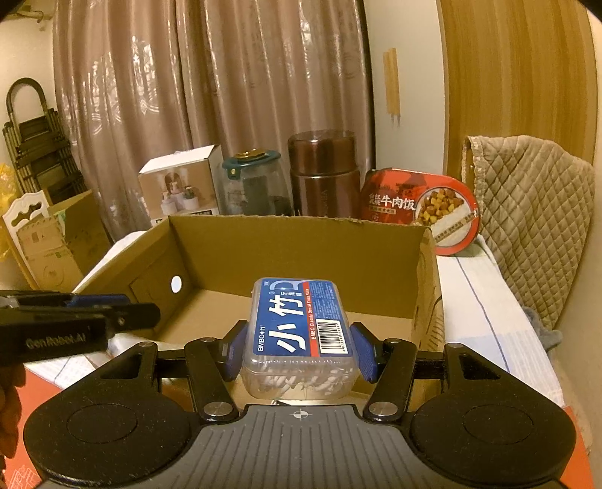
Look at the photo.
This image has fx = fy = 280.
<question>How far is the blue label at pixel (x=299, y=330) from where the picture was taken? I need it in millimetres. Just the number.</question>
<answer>125</answer>
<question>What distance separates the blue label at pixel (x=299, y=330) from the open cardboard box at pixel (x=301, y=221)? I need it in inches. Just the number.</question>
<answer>7.6</answer>
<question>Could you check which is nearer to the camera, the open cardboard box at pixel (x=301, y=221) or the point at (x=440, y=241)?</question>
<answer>open cardboard box at pixel (x=301, y=221)</answer>
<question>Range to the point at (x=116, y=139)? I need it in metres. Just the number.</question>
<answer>1.257</answer>
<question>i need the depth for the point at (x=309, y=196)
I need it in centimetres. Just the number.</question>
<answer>44.2</answer>
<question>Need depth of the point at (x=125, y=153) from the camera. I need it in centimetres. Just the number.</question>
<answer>130.6</answer>
